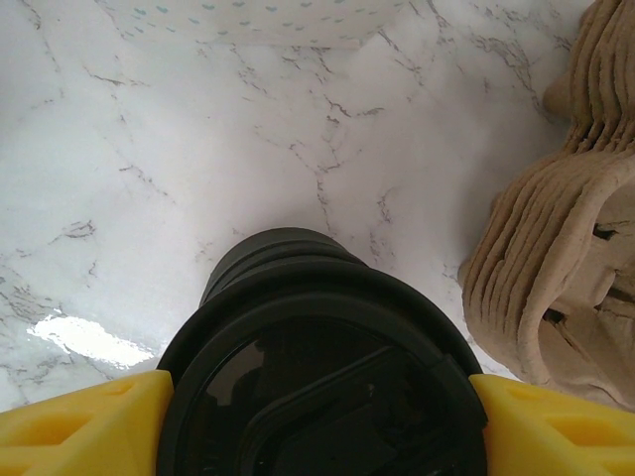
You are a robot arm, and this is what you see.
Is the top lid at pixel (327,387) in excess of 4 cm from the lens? yes
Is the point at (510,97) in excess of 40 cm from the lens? no
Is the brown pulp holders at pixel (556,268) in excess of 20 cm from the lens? no
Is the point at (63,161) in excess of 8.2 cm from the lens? yes
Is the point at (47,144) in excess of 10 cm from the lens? yes
